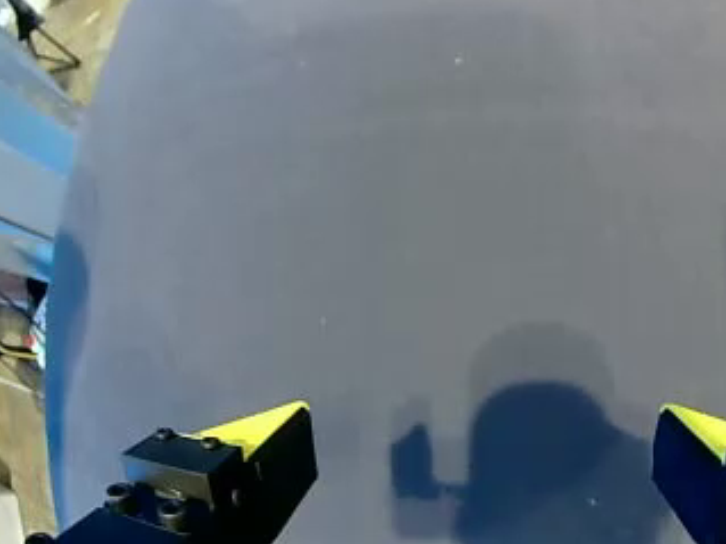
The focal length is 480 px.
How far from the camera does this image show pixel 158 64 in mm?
368

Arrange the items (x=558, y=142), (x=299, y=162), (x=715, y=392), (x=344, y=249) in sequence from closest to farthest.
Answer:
(x=715, y=392)
(x=558, y=142)
(x=344, y=249)
(x=299, y=162)

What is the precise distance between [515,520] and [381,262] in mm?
150

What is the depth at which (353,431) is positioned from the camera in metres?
0.243

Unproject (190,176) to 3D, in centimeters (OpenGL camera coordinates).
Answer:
(-12.5, 6.4, -32.0)

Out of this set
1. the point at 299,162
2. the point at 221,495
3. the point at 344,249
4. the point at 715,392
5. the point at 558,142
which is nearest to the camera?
the point at 221,495

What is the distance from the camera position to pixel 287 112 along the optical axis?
0.985ft

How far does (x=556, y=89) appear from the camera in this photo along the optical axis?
240 millimetres

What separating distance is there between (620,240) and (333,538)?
221mm

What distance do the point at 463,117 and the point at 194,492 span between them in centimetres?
23.7

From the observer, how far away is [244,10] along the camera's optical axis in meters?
0.345

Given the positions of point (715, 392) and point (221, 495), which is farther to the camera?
point (715, 392)

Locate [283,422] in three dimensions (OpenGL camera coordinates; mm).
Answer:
(-19, -34, -105)

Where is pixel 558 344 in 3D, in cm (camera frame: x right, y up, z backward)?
(9.3, -3.6, -21.4)

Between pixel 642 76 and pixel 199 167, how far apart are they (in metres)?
0.293

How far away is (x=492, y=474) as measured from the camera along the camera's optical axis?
21.4cm

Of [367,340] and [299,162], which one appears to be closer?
[367,340]

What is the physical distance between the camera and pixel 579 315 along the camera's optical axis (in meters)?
0.213

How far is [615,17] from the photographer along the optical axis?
0.773 feet

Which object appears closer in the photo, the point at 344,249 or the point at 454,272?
the point at 454,272

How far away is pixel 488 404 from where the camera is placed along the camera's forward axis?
22.1 centimetres

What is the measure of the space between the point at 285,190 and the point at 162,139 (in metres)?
0.133

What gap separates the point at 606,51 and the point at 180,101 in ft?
1.013
